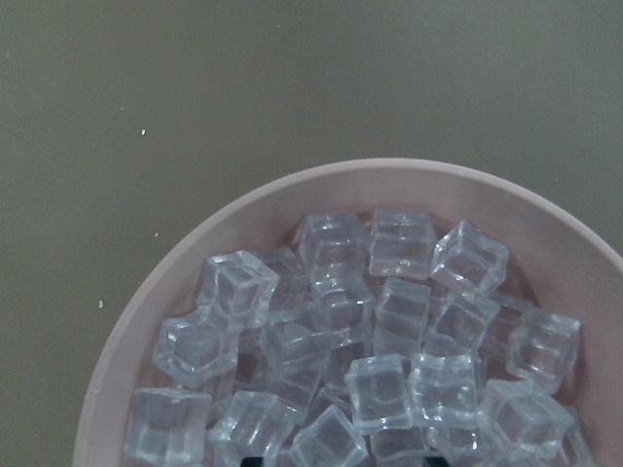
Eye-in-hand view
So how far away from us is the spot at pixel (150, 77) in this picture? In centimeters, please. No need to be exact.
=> Approximately 26 cm
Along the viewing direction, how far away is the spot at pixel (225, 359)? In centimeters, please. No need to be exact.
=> Approximately 17 cm
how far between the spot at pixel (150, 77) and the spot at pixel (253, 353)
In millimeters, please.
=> Approximately 176 mm
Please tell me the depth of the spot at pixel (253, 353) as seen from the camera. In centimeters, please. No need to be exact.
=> Approximately 18 cm
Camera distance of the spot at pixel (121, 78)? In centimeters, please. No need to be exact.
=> Approximately 26 cm
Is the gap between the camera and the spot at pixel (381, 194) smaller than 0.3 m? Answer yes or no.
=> Yes
